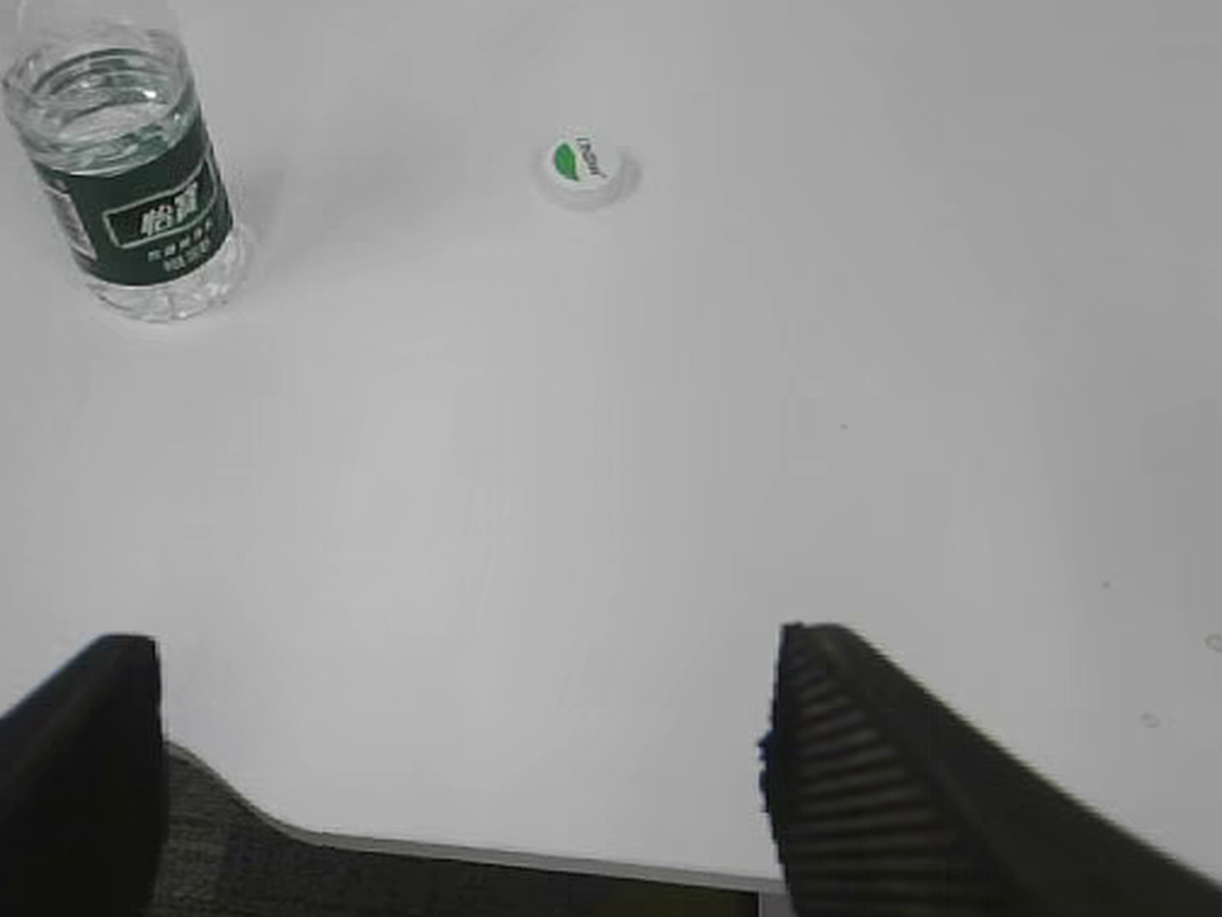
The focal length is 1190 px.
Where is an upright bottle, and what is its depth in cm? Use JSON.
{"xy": [134, 173], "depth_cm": 37.9}
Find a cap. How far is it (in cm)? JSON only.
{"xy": [585, 168], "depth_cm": 46.1}
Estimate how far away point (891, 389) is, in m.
0.415
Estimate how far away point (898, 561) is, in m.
0.379
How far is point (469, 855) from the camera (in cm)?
33.9
